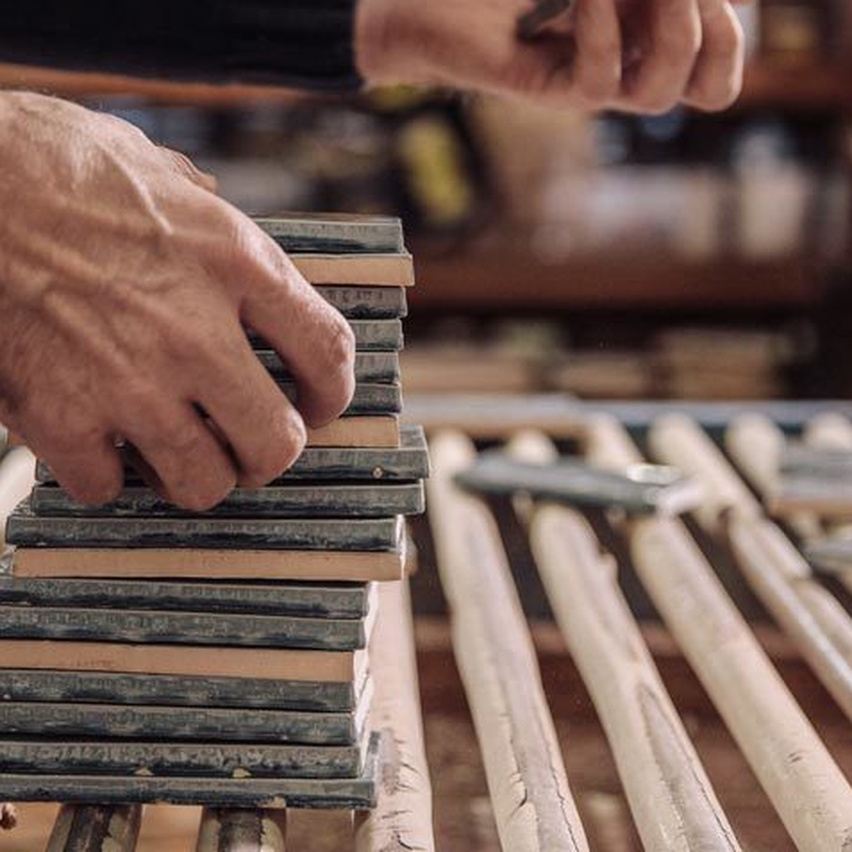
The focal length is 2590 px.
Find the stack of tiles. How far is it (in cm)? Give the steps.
Position in the image: (217, 597)
Endpoints: (61, 801), (409, 259)
Size in pixels = sqrt((409 - 61)^2 + (801 - 259)^2) = 644 px
Real size: about 25.5 cm
Distance from the camera = focal length * real size / size in pixels = 2590 * 25.5 / 644 = 102.6 cm
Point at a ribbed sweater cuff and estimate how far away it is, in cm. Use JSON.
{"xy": [295, 2], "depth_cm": 125.9}
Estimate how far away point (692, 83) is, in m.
1.26
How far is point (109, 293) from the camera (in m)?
0.92
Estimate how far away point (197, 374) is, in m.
0.93
